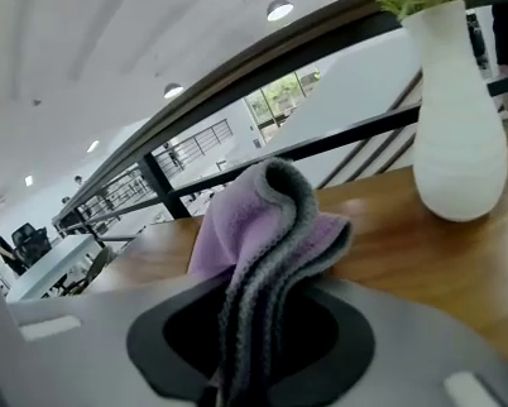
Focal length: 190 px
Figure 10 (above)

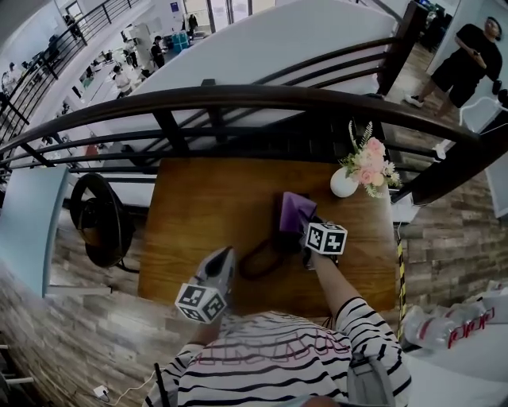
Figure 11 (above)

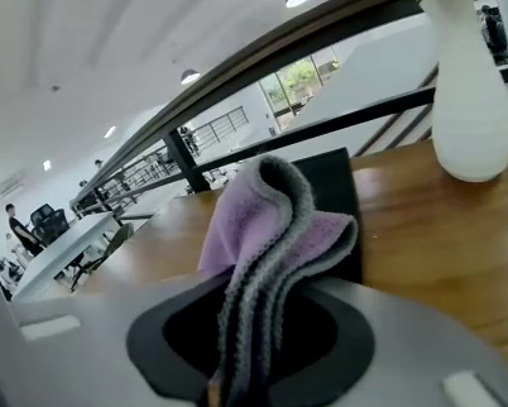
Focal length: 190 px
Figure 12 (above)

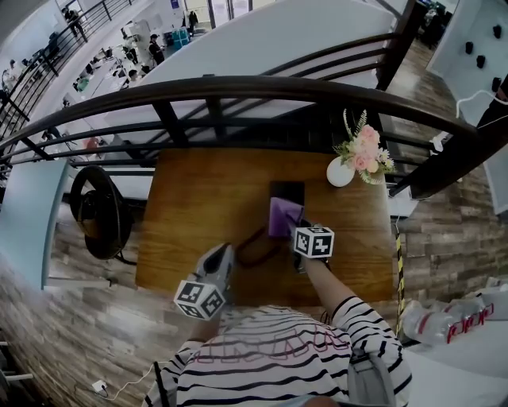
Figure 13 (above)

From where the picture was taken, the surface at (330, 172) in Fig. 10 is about 1.75 m away.
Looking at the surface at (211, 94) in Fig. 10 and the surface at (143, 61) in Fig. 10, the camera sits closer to the surface at (211, 94) in Fig. 10.
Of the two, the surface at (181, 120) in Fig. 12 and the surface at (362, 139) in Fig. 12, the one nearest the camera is the surface at (181, 120) in Fig. 12.
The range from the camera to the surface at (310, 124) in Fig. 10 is 1.70 m.
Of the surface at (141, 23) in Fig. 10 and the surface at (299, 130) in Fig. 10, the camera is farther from the surface at (141, 23) in Fig. 10.
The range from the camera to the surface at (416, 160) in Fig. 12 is 0.25 m.
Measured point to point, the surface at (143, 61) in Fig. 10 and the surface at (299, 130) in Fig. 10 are 4.87 m apart.
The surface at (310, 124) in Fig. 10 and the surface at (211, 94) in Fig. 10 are 1.54 m apart.
